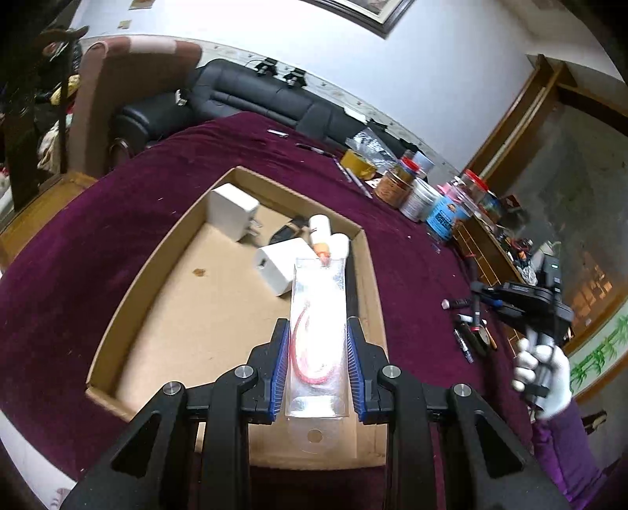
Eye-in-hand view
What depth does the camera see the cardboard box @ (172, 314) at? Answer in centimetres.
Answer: approx. 16.1 cm
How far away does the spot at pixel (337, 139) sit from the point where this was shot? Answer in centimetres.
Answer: approx. 138.6 cm
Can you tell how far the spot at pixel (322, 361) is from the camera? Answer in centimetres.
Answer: approx. 10.5 cm
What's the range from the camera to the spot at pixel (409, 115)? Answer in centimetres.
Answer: approx. 145.8 cm
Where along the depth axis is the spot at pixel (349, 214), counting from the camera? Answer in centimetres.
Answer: approx. 44.2 cm
